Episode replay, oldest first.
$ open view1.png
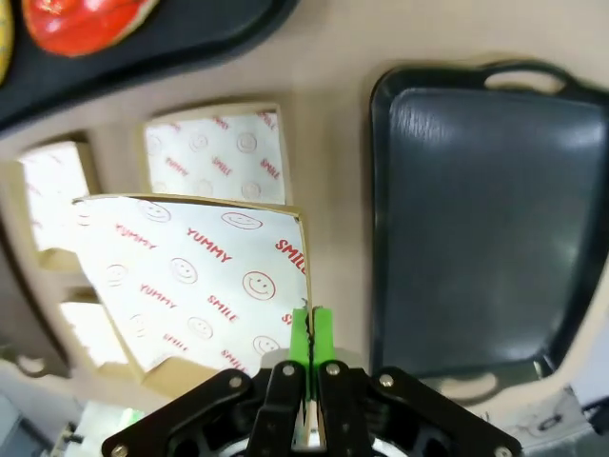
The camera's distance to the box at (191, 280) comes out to 16.1 cm.
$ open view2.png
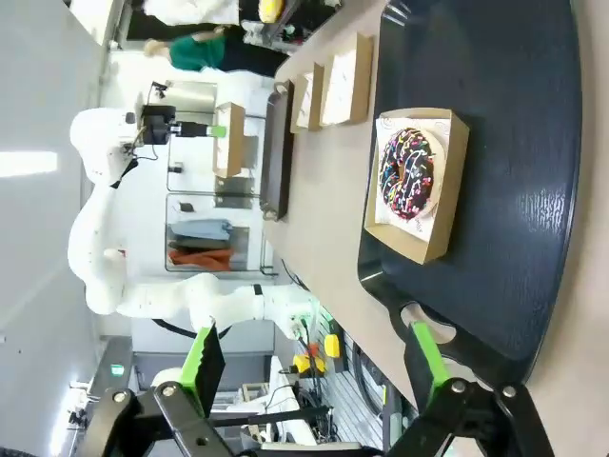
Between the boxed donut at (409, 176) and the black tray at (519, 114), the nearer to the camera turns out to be the black tray.
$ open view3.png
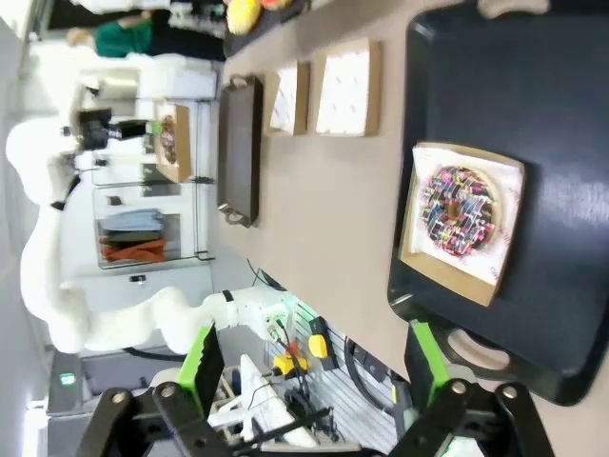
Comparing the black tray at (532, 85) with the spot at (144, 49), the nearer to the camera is the black tray at (532, 85).
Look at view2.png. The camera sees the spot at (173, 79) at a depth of 371.8 cm.
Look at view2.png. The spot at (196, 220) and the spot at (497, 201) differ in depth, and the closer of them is the spot at (497, 201).
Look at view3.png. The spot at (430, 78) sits 37.1 cm from the camera.
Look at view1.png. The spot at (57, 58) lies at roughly 24.7 cm from the camera.
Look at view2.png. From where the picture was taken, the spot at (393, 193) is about 34.8 cm away.
